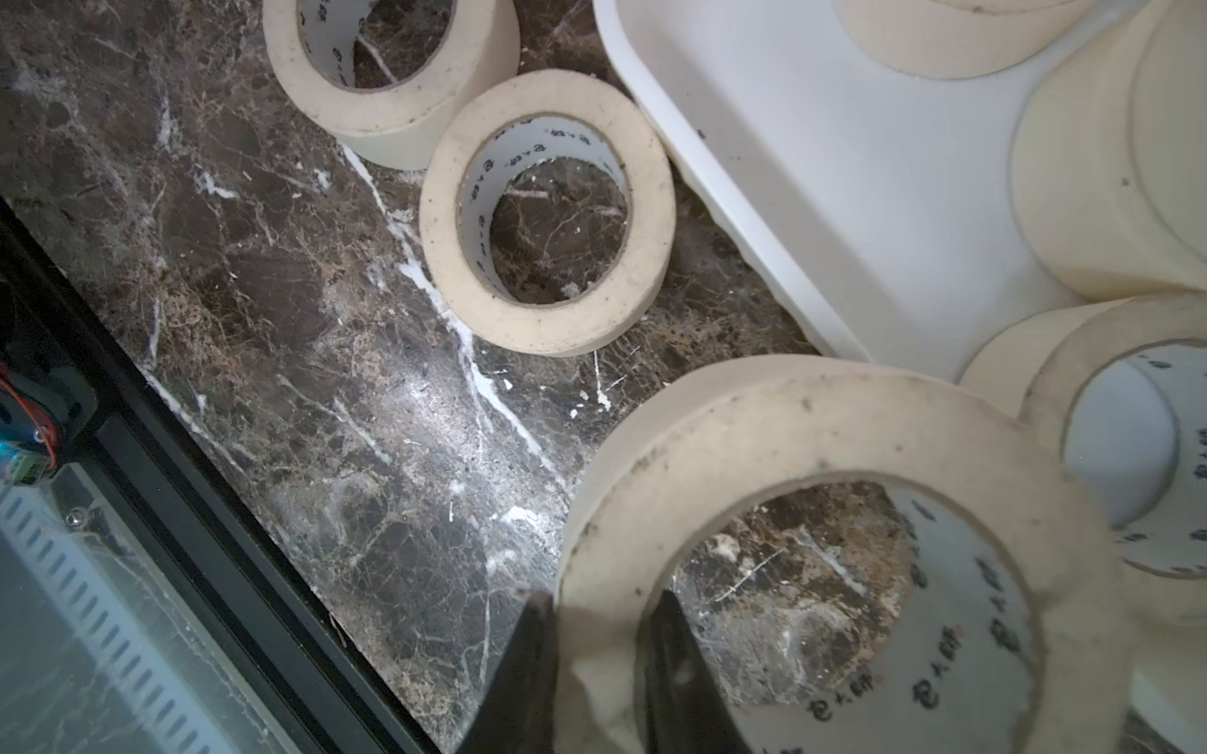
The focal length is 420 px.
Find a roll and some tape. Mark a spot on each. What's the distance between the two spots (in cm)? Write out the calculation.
Roll: pixel (547, 116), depth: about 18.6 cm
Tape: pixel (387, 121), depth: about 19.5 cm
Difference in the image plane: about 7.5 cm
Depth difference = 19.5 - 18.6 = 0.9 cm
Total distance = sqrt(difference in the image plane^2 + depth difference^2) = sqrt(7.5^2 + 0.9^2) = 7.6 cm
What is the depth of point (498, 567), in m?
0.228
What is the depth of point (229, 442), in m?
0.248
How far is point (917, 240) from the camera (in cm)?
19.9
